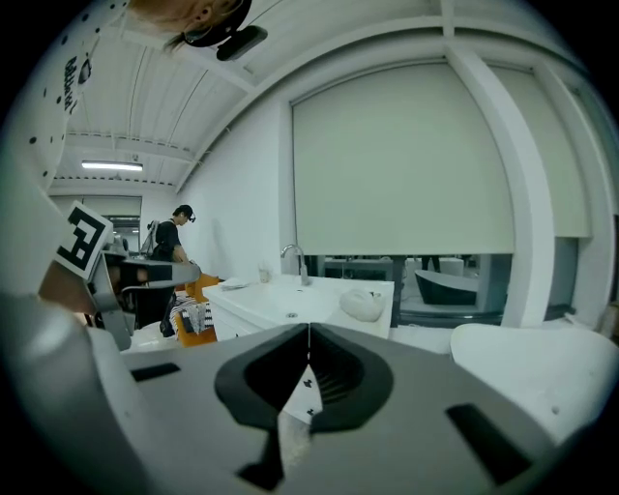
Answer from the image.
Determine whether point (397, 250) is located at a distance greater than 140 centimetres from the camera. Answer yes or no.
no
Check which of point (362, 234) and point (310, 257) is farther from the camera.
point (310, 257)
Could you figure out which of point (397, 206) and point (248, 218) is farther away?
point (248, 218)
